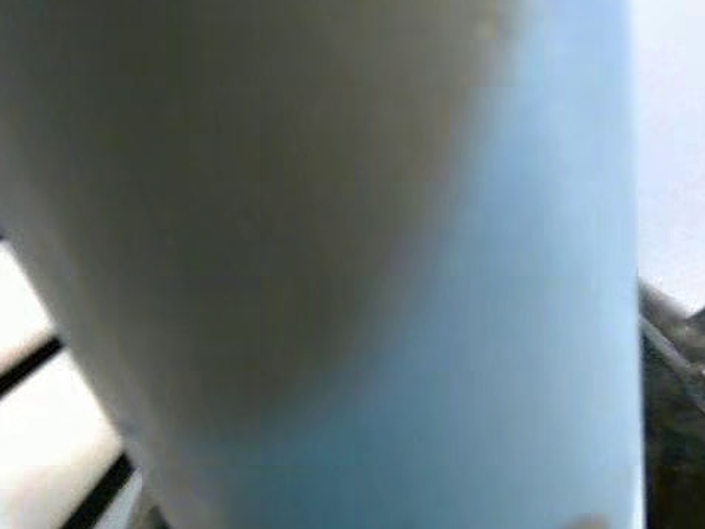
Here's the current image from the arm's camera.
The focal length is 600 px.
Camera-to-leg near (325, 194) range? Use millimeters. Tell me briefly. 60 mm.
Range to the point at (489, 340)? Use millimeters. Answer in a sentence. The point at (489, 340) sits about 66 mm away.
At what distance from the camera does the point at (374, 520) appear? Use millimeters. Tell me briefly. Depth: 71 mm.
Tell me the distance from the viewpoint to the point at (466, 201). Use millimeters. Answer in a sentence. The point at (466, 201) sits about 63 mm away.
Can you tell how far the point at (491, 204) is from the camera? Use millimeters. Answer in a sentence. It's roughly 64 mm from the lens.
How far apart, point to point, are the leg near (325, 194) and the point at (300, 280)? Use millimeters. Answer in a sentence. It's about 9 mm.
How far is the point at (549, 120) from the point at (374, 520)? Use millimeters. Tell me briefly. Roughly 50 mm in a straight line.
